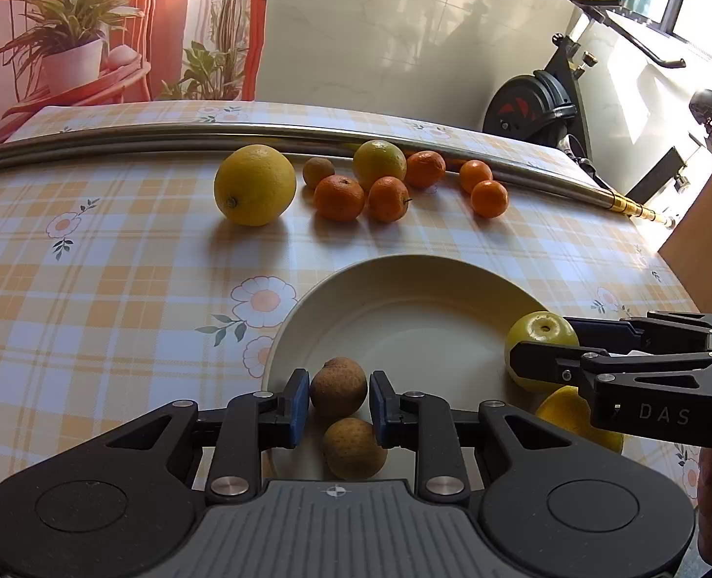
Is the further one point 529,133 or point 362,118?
point 529,133

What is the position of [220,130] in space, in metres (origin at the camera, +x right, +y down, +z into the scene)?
(-0.121, -0.146, 0.295)

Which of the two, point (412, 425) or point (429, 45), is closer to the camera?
point (412, 425)

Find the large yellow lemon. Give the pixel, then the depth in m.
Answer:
(254,184), 0.214 m

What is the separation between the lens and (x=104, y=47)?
1.507 feet

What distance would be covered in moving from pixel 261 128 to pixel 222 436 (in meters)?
0.30

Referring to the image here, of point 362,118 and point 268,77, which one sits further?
point 268,77

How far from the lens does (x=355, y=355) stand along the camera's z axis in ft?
0.64

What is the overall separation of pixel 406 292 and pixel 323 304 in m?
0.06

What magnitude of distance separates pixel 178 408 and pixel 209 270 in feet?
0.47

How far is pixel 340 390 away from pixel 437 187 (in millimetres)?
265

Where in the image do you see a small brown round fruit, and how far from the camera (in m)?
(337,386), 0.144 m

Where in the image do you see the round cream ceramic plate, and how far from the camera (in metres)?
(382, 274), 0.215 metres

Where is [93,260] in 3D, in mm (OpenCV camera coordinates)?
(-175, -20, 198)

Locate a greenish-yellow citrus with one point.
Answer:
[379, 163]

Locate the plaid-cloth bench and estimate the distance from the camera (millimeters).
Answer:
(100, 264), 197 millimeters

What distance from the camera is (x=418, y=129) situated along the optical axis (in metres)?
0.46

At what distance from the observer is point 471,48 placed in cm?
122.6

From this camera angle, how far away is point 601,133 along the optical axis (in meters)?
1.06

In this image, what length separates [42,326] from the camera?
157mm

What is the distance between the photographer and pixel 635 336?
6.34 inches

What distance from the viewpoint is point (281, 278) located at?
225mm
